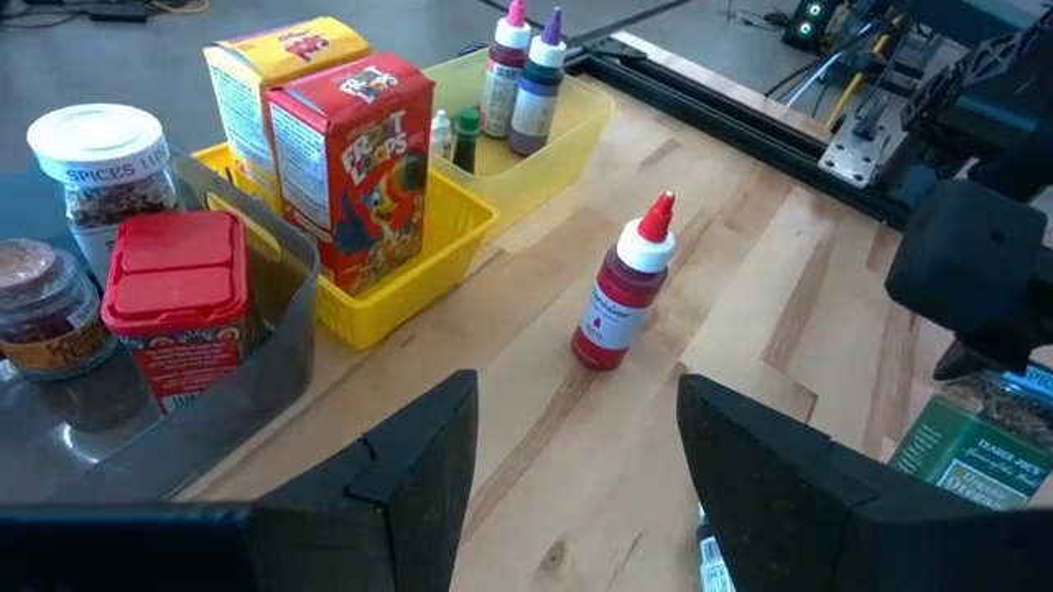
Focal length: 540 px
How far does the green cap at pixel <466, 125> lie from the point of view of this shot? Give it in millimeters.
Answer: 377 mm
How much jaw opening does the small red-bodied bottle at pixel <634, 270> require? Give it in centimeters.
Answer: 3.2 cm
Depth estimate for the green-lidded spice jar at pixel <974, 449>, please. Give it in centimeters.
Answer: 24.8 cm
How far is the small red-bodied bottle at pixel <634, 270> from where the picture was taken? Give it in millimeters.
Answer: 271 mm
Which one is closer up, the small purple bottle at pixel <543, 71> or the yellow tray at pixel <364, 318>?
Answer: the yellow tray
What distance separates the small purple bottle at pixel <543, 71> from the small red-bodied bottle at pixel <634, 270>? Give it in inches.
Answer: 8.8 in
